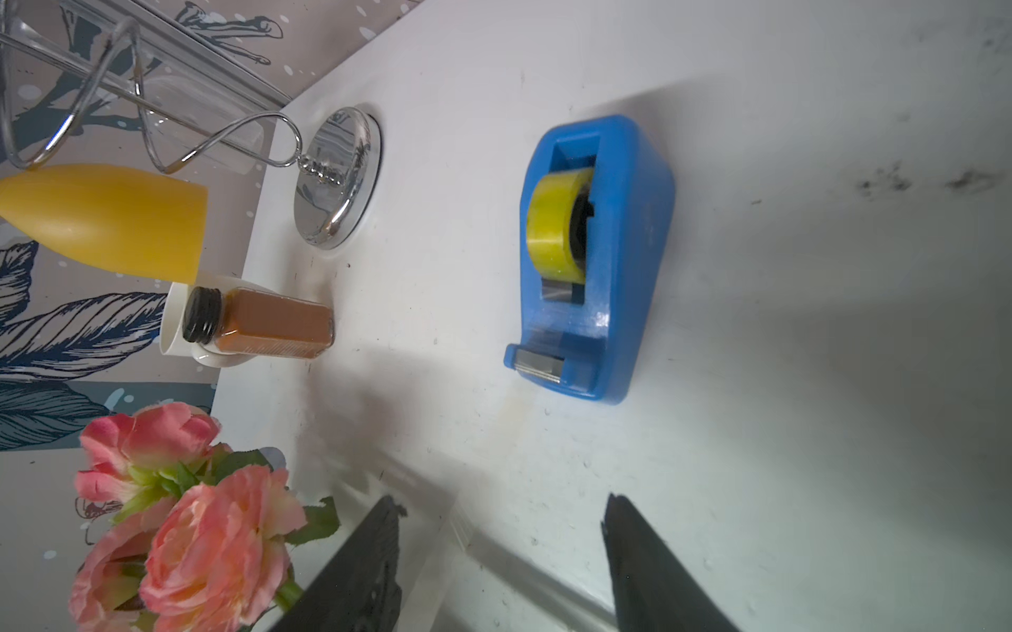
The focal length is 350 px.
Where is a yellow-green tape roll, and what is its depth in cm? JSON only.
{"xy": [560, 187], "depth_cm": 14.3}
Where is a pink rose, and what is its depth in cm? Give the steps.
Pixel: (216, 564)
Edge pixels: (161, 527), (284, 576)
Apparent size = sqrt((284 - 161)^2 + (576 - 527)^2) = 132 px
Actual size ≈ 6.5 cm
Distance = focal length * actual size / apparent size = 350 * 6.5 / 132 = 17.2 cm
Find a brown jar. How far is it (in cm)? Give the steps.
Pixel: (247, 321)
Edge pixels: (256, 354), (260, 290)
Apparent size = sqrt((260 - 256)^2 + (354 - 290)^2) = 64 px
Actual size ≈ 5.2 cm
Distance = focal length * actual size / apparent size = 350 * 5.2 / 64 = 28.4 cm
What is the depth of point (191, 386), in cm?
57.0
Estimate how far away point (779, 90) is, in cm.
15.6
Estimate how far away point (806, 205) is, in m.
0.143
